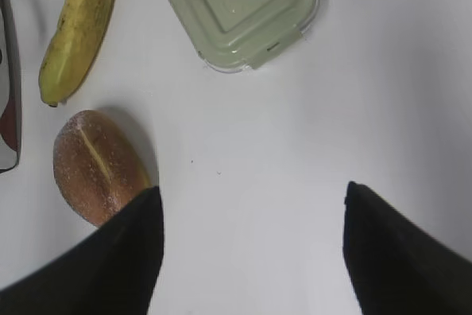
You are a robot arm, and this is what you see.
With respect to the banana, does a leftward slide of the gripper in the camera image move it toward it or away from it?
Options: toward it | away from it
toward it
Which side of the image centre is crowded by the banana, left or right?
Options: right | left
left
